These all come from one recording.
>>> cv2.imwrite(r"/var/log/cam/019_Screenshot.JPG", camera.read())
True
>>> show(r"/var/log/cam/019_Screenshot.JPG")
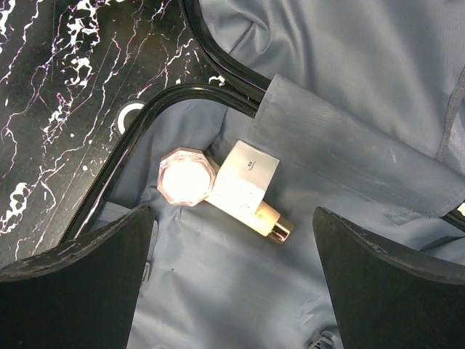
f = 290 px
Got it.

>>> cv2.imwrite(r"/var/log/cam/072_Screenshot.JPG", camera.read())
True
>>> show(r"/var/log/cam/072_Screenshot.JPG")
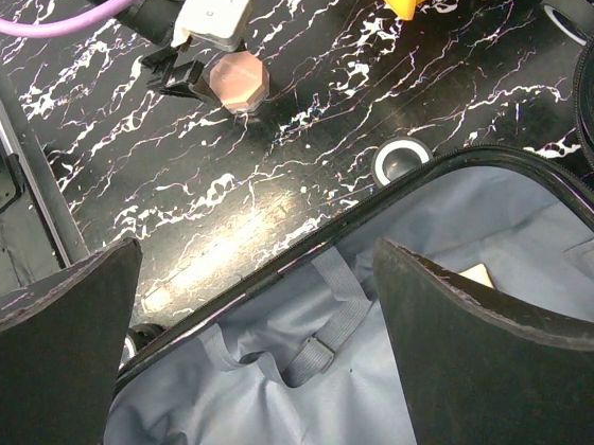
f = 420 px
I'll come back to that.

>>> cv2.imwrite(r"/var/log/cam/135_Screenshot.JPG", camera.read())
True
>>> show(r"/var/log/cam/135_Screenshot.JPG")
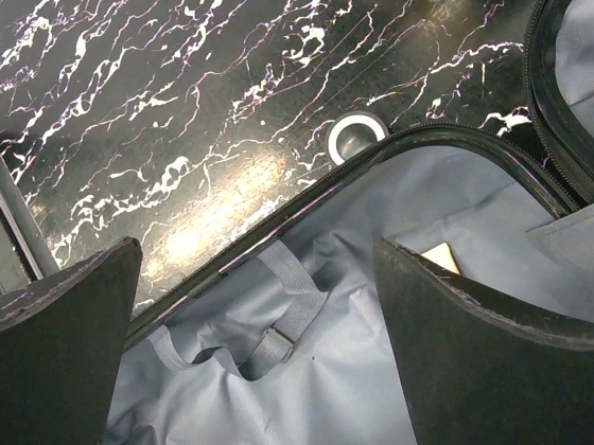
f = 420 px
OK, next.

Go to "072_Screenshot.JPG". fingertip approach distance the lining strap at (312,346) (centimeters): 5.3
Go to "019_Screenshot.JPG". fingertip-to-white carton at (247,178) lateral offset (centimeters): 1.5 right
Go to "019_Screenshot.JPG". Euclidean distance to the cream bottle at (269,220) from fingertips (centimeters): 20.4
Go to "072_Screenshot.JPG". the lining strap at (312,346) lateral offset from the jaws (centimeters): 4.9 right
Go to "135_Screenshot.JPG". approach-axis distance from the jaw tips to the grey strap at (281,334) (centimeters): 5.5
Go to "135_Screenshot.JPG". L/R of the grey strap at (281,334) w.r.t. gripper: right
